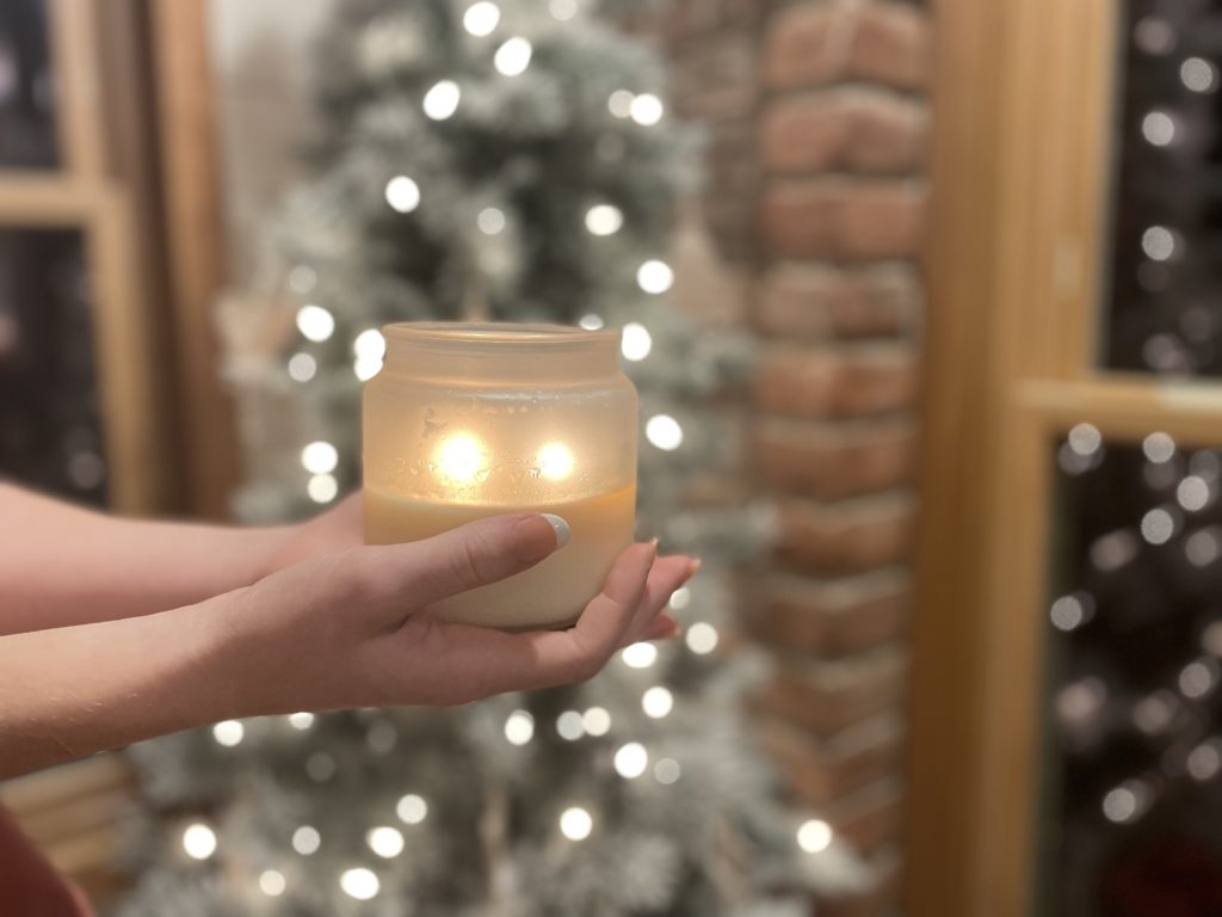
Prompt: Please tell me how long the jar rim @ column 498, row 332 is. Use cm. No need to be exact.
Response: Estimated 8 cm.

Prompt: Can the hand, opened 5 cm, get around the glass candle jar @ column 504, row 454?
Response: No.

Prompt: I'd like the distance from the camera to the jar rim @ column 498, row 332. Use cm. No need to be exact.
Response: Close to 52 cm.

